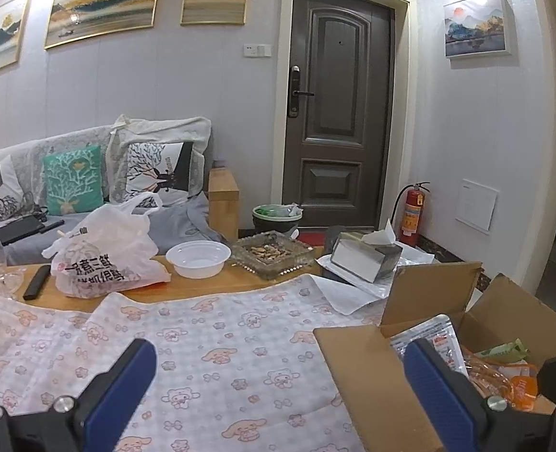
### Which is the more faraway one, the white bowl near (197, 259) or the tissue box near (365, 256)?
The white bowl.

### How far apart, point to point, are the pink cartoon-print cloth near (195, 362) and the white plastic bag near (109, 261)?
About 23.4 cm.

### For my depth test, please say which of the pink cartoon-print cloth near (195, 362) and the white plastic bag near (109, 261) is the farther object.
The white plastic bag.

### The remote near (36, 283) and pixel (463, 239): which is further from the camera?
Pixel (463, 239).

